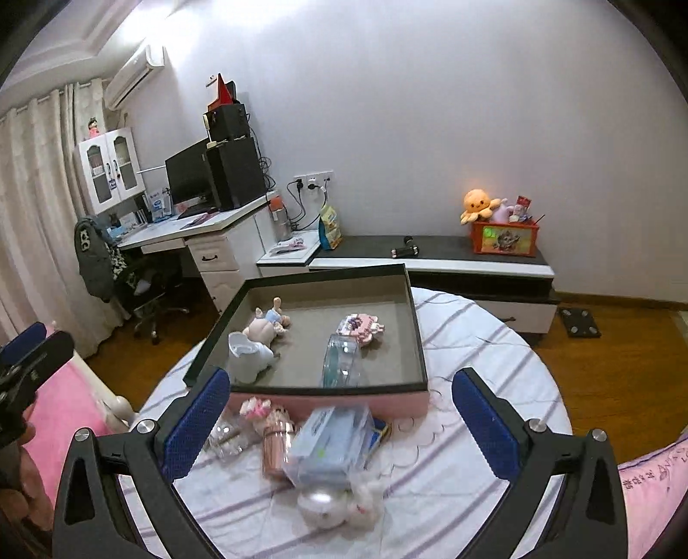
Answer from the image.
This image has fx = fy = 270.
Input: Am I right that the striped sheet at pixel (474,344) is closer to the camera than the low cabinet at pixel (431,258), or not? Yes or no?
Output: Yes.
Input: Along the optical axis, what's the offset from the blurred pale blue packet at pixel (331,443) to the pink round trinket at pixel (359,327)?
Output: 6.6 in.
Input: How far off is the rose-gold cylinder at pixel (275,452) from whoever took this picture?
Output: 7.8 in.
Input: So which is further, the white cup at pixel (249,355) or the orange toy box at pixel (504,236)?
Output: The orange toy box.
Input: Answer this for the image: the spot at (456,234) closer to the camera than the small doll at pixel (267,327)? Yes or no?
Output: No.
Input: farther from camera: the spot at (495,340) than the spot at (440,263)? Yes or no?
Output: No.
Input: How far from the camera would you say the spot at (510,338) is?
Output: 12.2 in.
